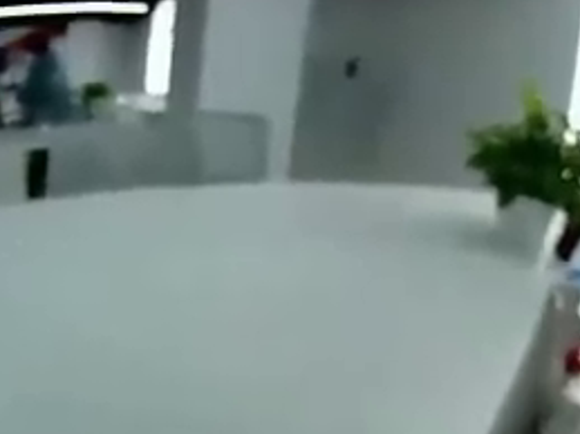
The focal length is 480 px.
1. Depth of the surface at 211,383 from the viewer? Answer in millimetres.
420 mm.
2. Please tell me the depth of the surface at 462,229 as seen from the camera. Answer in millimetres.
1155 mm.
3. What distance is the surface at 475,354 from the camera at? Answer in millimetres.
533 mm.
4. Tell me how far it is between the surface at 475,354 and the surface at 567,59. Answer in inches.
91.1 in.
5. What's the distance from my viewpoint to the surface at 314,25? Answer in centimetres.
354.1 cm.
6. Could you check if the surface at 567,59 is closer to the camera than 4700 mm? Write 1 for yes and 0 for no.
1
